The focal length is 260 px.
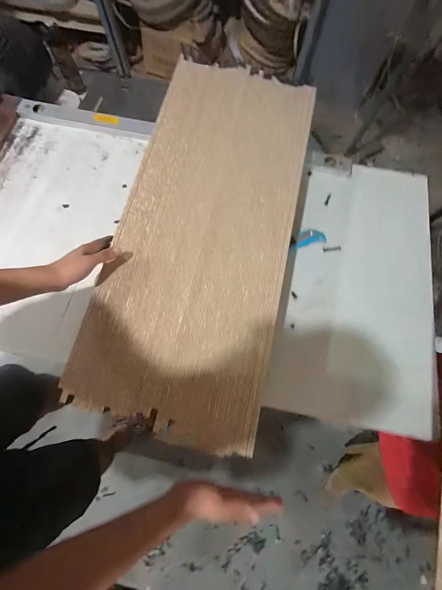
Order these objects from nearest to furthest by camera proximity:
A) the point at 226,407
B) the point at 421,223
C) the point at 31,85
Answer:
the point at 226,407 < the point at 421,223 < the point at 31,85

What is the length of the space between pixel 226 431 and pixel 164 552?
1.079 m

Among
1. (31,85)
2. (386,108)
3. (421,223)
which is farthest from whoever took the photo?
(386,108)

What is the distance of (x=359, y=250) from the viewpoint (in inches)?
26.51

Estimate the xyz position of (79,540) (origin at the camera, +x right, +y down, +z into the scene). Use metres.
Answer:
(-0.200, 0.346, 0.367)

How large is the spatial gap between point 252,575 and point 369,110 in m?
2.584

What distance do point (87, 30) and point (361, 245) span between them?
90.41 inches

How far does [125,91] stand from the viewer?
2.058m

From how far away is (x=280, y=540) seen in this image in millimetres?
1122

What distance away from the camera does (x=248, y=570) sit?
1.089 m

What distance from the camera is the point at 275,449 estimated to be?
1.307 m

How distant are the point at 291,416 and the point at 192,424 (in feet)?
3.464

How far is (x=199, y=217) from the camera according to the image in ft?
1.927

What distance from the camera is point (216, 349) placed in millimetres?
514

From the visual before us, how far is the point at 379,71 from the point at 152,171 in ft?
5.838

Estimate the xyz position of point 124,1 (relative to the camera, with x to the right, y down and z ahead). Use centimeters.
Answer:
(-60.5, -183.7, 163.1)

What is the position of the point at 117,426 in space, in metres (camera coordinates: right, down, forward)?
(-0.484, 0.616, 1.220)

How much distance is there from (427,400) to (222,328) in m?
0.471

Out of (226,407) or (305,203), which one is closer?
(226,407)

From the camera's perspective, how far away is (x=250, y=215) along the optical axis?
0.593 metres

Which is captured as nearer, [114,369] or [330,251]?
[114,369]

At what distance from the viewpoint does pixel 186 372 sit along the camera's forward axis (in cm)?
49.9

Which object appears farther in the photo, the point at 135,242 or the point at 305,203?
the point at 305,203
